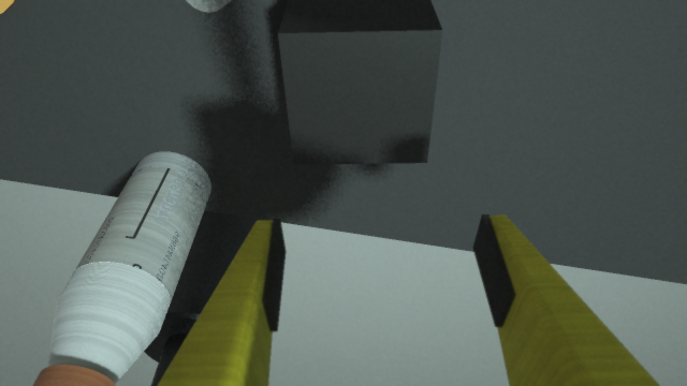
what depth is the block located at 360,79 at 17.5cm
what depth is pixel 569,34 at 22.2cm
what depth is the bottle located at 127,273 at 20.4cm
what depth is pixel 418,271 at 136.1cm
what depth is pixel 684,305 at 144.7cm
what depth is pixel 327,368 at 173.7cm
